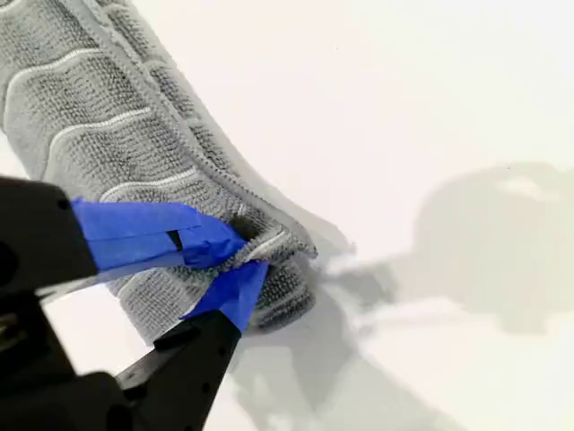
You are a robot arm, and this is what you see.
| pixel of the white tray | No white tray visible |
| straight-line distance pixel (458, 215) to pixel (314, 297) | 6.5cm |
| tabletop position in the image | (377, 81) |
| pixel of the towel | (117, 135) |
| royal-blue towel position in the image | Not in view |
